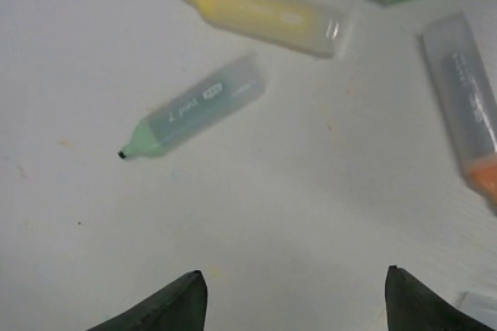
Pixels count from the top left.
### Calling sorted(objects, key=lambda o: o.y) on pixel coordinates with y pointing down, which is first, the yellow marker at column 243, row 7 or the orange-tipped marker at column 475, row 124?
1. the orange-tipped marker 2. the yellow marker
2.

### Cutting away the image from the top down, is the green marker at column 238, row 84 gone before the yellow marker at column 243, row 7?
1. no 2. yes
1.

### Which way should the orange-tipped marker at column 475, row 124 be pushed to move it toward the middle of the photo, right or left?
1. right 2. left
2.

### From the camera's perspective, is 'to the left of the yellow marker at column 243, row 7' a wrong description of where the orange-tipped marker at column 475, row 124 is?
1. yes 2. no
1.

